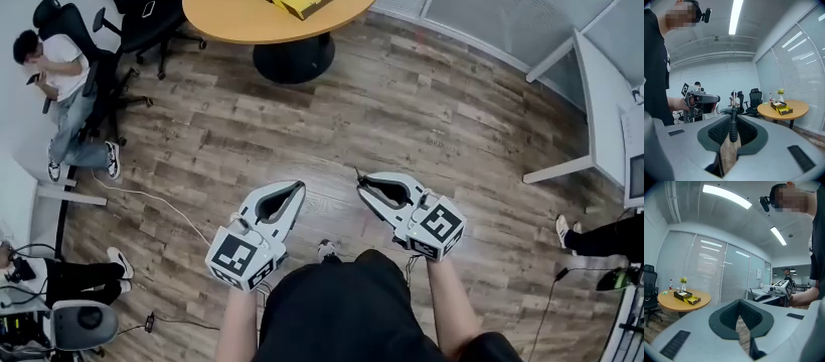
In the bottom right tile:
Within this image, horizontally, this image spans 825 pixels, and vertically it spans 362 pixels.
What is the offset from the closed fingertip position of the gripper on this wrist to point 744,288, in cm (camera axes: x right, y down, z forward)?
(36.5, 60.8, 190.6)

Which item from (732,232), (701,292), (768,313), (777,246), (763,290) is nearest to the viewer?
(768,313)

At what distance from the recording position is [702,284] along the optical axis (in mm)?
1393

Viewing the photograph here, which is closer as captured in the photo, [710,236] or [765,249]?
[710,236]

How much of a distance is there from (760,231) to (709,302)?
360.2cm

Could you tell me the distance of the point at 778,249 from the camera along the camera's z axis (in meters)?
2.91

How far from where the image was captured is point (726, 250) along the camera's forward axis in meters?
1.77

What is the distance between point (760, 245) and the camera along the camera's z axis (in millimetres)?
2468

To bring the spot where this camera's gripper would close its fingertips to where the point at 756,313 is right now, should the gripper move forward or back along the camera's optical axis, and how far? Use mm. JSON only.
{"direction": "back", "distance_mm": 51}

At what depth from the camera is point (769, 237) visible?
224.7 centimetres

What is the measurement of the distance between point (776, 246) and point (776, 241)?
463 millimetres

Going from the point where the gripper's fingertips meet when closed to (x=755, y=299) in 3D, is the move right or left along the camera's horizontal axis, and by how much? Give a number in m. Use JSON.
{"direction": "right", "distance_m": 0.078}

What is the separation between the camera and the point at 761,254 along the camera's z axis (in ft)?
8.69

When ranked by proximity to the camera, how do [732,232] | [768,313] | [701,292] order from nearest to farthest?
[768,313]
[701,292]
[732,232]

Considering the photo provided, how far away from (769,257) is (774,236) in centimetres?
133.4

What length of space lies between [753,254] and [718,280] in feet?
6.13

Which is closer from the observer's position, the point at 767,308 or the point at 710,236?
the point at 767,308

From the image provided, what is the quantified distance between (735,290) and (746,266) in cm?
103.4

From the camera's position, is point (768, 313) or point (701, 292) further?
point (701, 292)

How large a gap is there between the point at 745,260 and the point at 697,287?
193.7 cm

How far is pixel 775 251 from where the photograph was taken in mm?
3308

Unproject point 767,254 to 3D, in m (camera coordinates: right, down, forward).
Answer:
(2.090, -1.104, 2.958)

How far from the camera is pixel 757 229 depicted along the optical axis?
6.478 feet

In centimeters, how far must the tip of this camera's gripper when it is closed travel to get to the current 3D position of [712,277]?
157.3

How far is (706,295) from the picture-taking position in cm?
104.4

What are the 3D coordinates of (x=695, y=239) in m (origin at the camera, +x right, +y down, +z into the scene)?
(-1.229, -0.999, 1.305)

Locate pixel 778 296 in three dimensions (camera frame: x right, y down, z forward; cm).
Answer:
(18.3, 10.3, 16.8)
